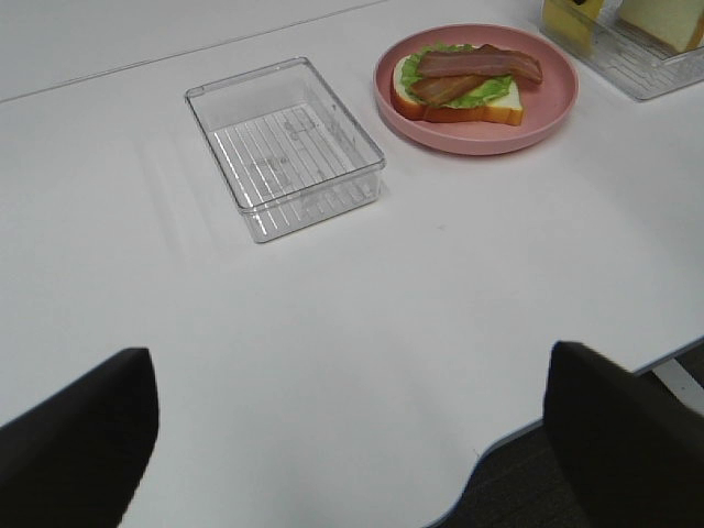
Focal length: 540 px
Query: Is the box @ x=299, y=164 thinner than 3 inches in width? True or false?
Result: False
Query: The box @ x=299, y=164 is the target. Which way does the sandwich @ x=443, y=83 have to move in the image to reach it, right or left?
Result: left
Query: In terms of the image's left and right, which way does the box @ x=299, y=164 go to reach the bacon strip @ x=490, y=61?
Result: right
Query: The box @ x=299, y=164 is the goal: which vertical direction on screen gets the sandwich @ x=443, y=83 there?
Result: down
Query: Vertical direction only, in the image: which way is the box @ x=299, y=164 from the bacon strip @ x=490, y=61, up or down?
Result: down
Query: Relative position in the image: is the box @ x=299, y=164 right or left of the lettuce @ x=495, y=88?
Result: left
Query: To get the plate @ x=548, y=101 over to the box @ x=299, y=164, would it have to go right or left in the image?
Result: left
